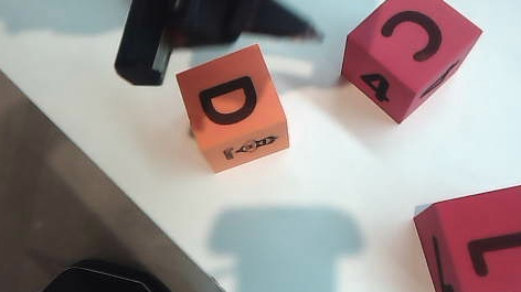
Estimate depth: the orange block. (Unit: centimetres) Looking through the camera, the orange block is about 28.0 centimetres away.
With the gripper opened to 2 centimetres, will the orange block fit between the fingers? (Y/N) N.
